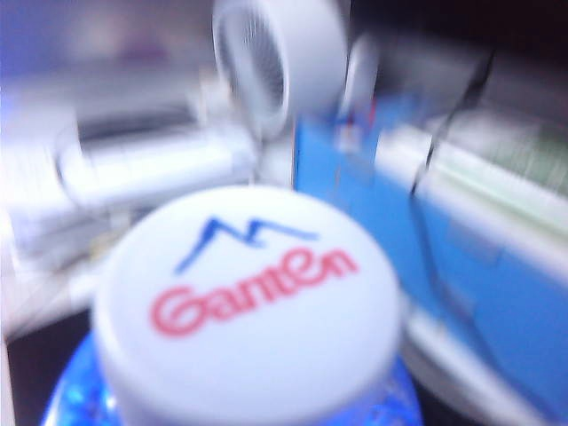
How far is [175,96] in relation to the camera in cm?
75.6

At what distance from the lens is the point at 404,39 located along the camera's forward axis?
16.81 inches

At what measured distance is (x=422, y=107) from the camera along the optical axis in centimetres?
46.6

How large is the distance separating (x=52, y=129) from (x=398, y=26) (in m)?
0.537

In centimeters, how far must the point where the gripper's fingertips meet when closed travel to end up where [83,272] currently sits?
35.8

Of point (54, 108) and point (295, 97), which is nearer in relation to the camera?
point (295, 97)

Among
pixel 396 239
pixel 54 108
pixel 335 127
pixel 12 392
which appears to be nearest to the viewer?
pixel 12 392

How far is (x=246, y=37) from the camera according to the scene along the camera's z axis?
57.2cm

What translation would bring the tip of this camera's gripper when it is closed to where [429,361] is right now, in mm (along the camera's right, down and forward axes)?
(117, 78, 216)

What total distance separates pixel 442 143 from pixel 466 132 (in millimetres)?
38

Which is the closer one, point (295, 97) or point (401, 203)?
point (401, 203)

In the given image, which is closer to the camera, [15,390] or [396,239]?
[15,390]

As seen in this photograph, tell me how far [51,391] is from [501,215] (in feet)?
1.144

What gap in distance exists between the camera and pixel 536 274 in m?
0.259

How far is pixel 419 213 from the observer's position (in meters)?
0.334

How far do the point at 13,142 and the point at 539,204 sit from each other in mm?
673

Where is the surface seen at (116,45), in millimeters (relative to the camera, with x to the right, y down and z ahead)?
(-297, -286, 698)

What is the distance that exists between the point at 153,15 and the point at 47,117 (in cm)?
24.8

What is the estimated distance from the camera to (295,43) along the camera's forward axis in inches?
18.93

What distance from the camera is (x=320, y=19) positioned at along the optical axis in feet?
1.601

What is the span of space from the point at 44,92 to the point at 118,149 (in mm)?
235

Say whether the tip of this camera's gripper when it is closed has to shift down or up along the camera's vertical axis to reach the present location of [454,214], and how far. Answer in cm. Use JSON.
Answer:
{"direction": "up", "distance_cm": 3.5}

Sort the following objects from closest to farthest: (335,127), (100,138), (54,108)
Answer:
1. (335,127)
2. (100,138)
3. (54,108)

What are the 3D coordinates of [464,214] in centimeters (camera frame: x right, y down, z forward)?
(13.3, 0.2, 30.7)

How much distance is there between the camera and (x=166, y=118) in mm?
680

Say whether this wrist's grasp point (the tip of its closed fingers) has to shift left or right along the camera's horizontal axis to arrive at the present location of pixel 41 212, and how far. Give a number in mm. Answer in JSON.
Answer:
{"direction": "left", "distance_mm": 273}

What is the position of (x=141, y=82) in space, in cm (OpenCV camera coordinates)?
(-27.1, -23.8, 74.4)
